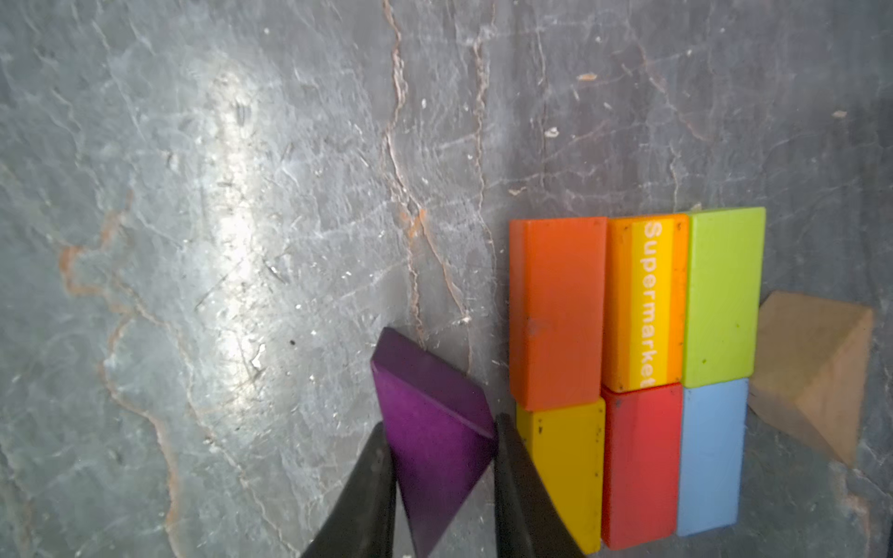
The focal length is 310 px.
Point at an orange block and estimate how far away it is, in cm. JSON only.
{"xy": [556, 249], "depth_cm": 9.9}
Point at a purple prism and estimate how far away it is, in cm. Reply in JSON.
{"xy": [435, 411], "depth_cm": 8.4}
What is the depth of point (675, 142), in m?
0.116
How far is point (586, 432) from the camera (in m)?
0.111
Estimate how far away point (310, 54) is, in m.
0.093
